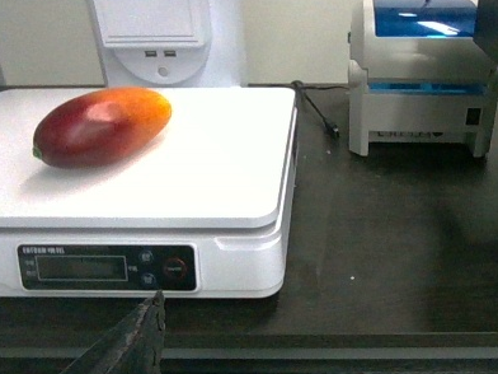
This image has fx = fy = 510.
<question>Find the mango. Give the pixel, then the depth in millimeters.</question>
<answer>(102, 127), 403 millimetres</answer>
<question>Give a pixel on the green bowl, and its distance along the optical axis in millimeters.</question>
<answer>No green bowl in view.</answer>
